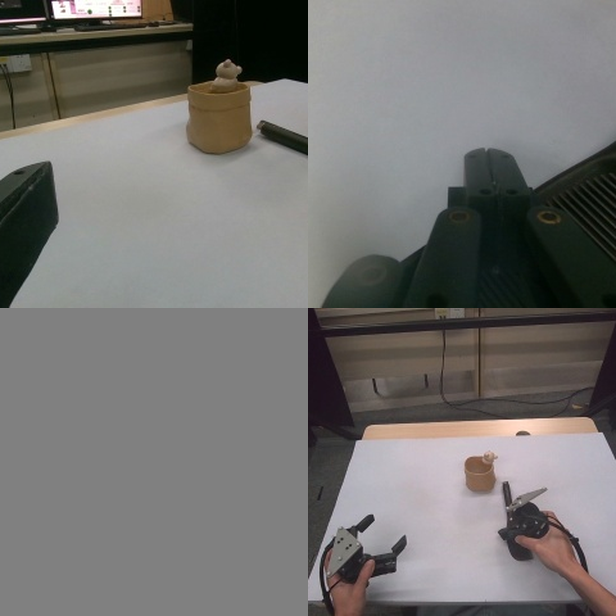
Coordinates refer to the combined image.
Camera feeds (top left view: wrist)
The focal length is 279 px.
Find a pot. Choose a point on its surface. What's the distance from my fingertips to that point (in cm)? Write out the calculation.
Where the fingertips would meet: at (183, 170), depth ≈ 11.2 cm
Pot: at (218, 117), depth ≈ 32.1 cm
Ahead = object depth − fingertip depth = 32.1 − 11.2 = 20.9 cm
Right of the fingertips ≈ 6.1 cm
Down from the fingertips ≈ -4.9 cm
Distance = √(ahead² + right² + down²) = √(20.9² + 6.1² + (-4.9)²) = 22.3 cm
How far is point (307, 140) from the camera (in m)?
0.338
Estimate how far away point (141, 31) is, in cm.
151.1
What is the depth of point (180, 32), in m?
1.631
